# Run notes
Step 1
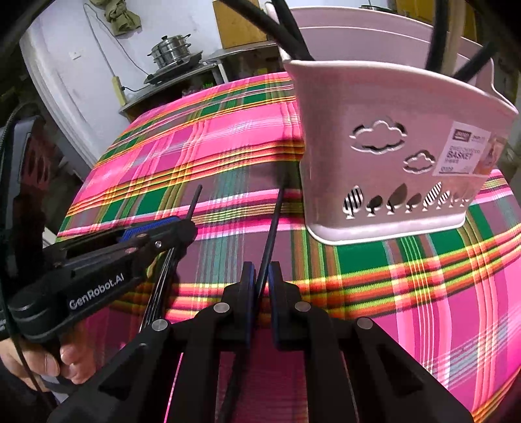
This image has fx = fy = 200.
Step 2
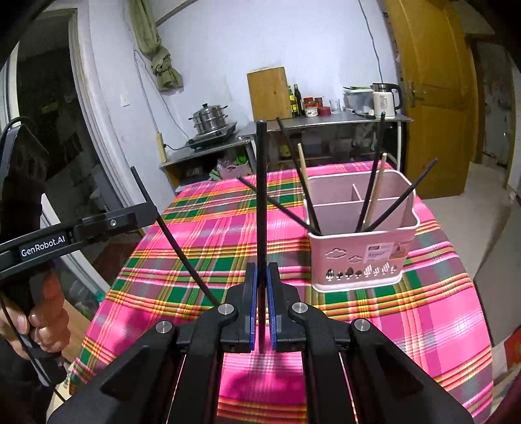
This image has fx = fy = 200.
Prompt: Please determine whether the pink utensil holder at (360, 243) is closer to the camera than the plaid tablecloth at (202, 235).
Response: Yes.

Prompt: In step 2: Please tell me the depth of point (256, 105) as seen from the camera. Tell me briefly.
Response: Estimated at 1.455 m.

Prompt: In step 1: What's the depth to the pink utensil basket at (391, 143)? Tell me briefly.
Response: About 0.066 m.

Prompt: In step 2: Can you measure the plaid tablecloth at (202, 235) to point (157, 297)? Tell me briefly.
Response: It comes to 0.187 m.

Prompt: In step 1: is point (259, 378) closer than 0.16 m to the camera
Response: Yes.

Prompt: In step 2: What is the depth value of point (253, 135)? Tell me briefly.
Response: Roughly 1.226 m.

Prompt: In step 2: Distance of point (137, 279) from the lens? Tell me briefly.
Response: Depth: 0.393 m.

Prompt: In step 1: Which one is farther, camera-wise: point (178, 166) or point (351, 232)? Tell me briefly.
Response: Looks like point (178, 166).

